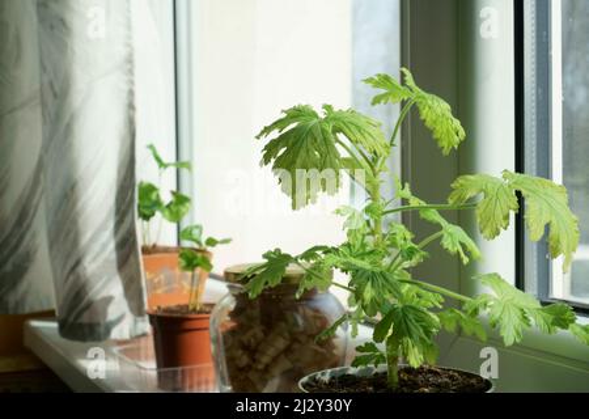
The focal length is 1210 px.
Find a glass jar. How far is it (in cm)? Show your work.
Location: (274, 335)
Edges: (212, 347), (344, 325)
Apparent span = √((344 − 212)² + (347 − 325)²) = 134 px
Physical span ≈ 14.0 cm
Depth = focal length × physical span ÷ apparent span = 1210 × 14.0 ÷ 134 = 126.4 cm
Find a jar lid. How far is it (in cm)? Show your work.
Location: (244, 267)
Edges: (224, 273), (304, 274)
Apparent span = √((304 − 224)² + (274 − 273)²) = 80 px
Physical span ≈ 8.4 cm
Depth = focal length × physical span ÷ apparent span = 1210 × 8.4 ÷ 80 = 127.0 cm
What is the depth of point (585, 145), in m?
1.21
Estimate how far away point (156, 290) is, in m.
1.85
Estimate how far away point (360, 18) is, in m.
1.53
